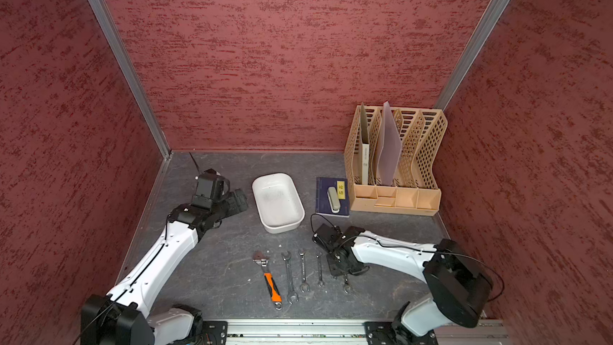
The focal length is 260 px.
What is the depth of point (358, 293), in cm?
83.7
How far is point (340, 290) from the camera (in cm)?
84.1
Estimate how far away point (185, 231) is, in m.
0.529
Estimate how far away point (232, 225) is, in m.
0.987
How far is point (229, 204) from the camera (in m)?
0.736
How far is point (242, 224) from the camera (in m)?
0.991
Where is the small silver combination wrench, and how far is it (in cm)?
(321, 281), 86.0 cm
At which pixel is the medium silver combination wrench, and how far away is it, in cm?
(304, 287), 84.2 cm
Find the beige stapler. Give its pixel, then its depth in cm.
(332, 194), 103.5 cm
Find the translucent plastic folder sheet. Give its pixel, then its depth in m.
(389, 156), 0.975 m
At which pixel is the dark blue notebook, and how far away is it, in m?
(322, 206), 1.035 m
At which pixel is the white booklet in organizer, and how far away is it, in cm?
(366, 147), 85.8 cm
